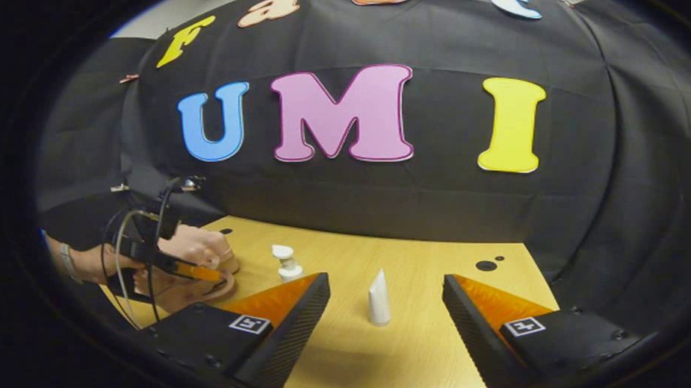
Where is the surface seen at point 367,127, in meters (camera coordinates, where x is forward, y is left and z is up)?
(0.527, -0.048, 0.184)

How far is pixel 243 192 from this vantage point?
75.9 centimetres

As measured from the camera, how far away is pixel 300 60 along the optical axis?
1.617 ft

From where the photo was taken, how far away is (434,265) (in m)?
0.518

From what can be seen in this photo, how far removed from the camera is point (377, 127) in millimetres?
519

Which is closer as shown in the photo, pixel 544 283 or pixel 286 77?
pixel 544 283

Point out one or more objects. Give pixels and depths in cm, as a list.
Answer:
- counter (422, 363): 23.4 cm

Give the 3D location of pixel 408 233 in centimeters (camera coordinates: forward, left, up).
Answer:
(63.5, -18.3, -13.0)

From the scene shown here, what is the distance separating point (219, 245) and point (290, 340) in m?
0.490

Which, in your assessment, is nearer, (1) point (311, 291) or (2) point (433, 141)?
(1) point (311, 291)

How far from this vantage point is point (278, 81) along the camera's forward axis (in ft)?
1.754

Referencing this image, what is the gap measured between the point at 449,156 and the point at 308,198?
41.9cm

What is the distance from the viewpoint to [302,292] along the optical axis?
0.119 meters

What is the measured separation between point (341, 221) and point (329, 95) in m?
0.412

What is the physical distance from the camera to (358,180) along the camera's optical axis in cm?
60.2

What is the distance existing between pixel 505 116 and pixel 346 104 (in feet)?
1.281

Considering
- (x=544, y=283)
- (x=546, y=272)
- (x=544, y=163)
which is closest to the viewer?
(x=544, y=283)

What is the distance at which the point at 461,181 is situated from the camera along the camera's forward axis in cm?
51.5
